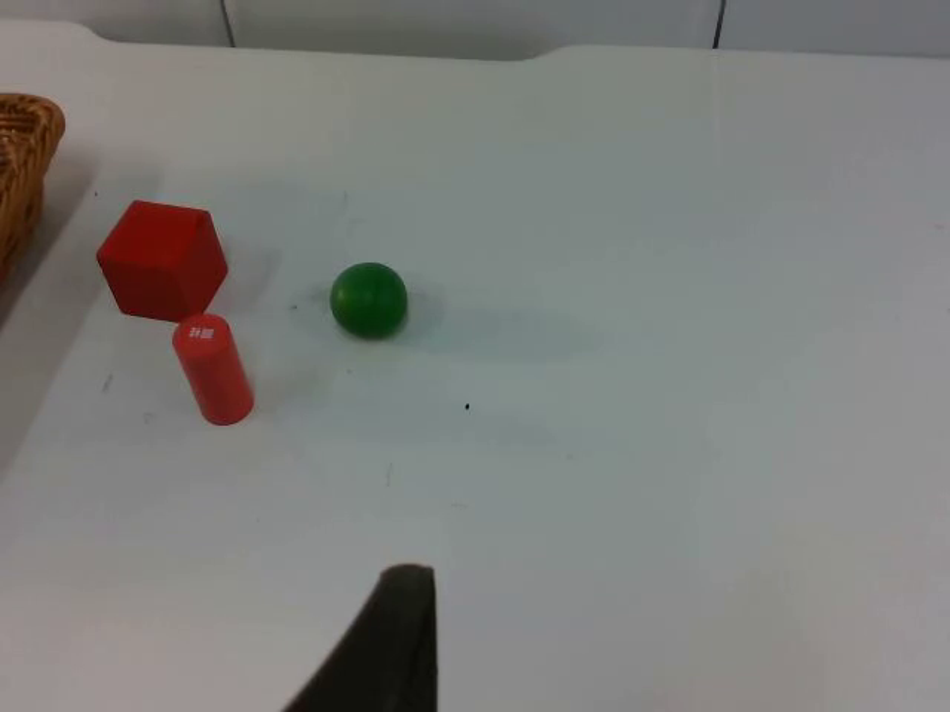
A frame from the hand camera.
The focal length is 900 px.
the red cube width, estimated (cm): 7.6
